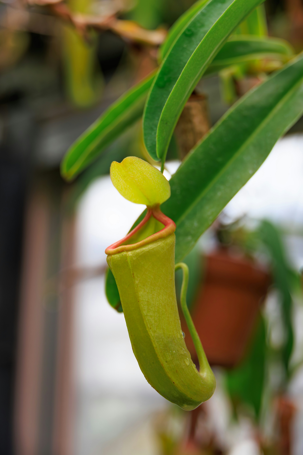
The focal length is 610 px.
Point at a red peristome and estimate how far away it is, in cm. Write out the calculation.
Location: (148, 240)
Endpoints: (105, 253), (169, 218)
Size in pixels = sqrt((169 - 105)**2 + (253 - 218)**2) = 73 px
True size ~ 3.8 cm
Depth = focal length * true size / size in pixels = 610 * 3.8 / 73 = 31.8 cm
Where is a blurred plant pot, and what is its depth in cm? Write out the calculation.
Location: (227, 307)
Endpoints: (213, 364), (238, 258)
Size in pixels = sqrt((238 - 213)**2 + (364 - 258)**2) = 109 px
True size ~ 10.7 cm
Depth = focal length * true size / size in pixels = 610 * 10.7 / 109 = 59.9 cm
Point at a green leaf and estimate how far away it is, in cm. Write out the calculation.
Location: (280, 283)
Endpoints: (269, 221), (288, 374)
Size in pixels = sqrt((288 - 269)**2 + (374 - 221)**2) = 154 px
True size ~ 15.0 cm
Depth = focal length * true size / size in pixels = 610 * 15.0 / 154 = 59.4 cm
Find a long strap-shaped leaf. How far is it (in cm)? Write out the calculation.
Location: (139, 93)
Endpoints: (61, 166), (277, 38)
Size in pixels = sqrt((277 - 61)**2 + (166 - 38)**2) = 251 px
True size ~ 17.4 cm
Depth = focal length * true size / size in pixels = 610 * 17.4 / 251 = 42.3 cm
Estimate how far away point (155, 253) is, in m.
0.315
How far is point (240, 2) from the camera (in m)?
0.344
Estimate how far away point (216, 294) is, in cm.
60.0
